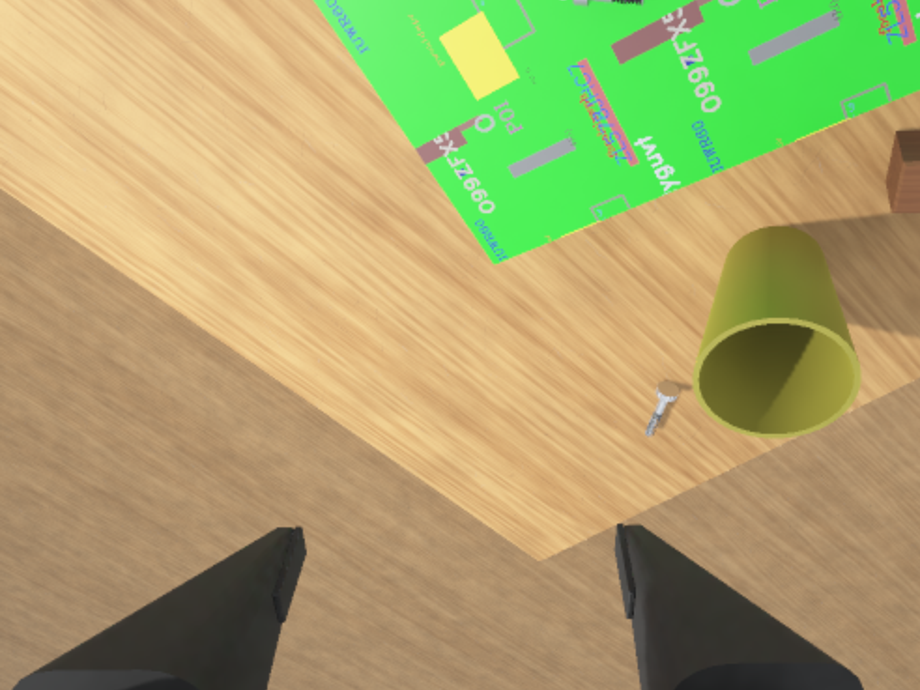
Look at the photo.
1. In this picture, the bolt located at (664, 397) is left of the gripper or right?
right
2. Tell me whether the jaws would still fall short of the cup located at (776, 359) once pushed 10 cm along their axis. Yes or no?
yes
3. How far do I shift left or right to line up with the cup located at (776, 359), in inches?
right by 6.0 in
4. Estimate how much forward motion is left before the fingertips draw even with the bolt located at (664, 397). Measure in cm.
31.0 cm
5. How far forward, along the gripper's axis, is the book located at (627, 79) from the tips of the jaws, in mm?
271 mm
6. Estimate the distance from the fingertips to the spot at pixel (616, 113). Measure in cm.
28.3 cm
